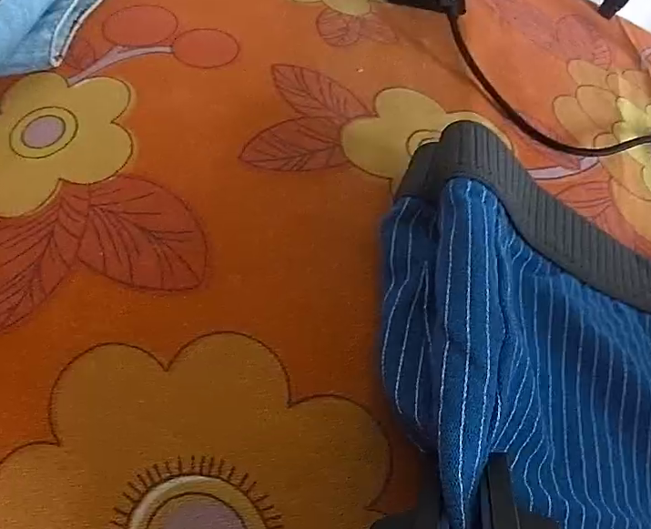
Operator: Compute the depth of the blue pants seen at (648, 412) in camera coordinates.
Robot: 5.3 inches
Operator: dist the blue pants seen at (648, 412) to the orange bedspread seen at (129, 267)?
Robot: 6.0 inches
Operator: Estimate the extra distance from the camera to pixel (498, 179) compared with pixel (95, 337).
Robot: 1.0 inches
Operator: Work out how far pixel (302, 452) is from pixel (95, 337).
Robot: 2.4 inches
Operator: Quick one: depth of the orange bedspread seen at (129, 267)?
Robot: 6.0 inches
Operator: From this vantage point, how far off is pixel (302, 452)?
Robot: 5.2 inches
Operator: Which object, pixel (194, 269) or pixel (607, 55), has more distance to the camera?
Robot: pixel (607, 55)
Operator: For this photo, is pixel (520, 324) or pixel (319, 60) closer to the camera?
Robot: pixel (520, 324)
